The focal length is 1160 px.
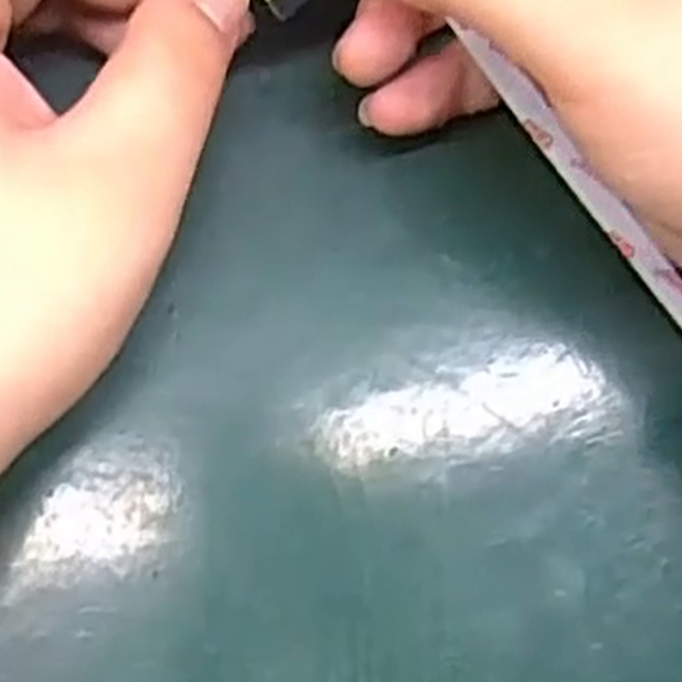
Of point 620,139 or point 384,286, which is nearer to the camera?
point 620,139

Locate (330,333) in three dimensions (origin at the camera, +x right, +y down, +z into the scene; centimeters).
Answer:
(-0.3, -0.2, 28.8)

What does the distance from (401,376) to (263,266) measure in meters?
0.044

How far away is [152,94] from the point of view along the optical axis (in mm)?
226

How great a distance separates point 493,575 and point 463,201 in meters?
0.093

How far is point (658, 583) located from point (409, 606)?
6.1 cm

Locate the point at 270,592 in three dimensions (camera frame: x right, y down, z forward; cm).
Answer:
(-1.7, 6.1, 27.7)

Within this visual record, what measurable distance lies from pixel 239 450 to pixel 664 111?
0.402 ft

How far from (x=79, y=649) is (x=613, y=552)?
132mm

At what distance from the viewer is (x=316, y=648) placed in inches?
10.86

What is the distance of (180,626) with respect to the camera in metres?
0.274

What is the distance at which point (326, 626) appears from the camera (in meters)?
0.277

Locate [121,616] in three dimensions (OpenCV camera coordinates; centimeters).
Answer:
(-5.3, 6.7, 27.3)

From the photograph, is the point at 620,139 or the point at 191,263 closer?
the point at 620,139

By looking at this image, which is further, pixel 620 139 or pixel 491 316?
pixel 491 316

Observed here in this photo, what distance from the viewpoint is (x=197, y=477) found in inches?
11.00

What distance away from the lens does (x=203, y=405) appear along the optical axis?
28.1 centimetres

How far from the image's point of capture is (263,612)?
27.6cm

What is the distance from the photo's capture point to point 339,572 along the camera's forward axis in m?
0.279

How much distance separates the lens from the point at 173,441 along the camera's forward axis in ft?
0.917

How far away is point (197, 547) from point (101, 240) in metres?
0.095
